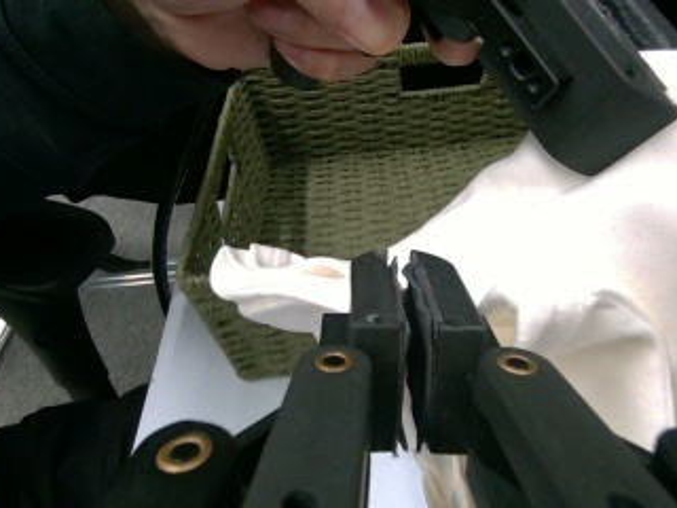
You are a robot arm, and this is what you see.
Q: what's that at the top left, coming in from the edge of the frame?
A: It's a person's bare hand and arm in a dark sleeve.
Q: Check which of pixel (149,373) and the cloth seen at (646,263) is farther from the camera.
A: pixel (149,373)
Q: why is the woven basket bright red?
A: it isn't, it's green
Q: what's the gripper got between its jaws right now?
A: white cloth
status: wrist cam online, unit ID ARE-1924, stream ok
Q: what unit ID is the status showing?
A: ARE-1924
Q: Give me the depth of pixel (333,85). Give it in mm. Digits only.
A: 437
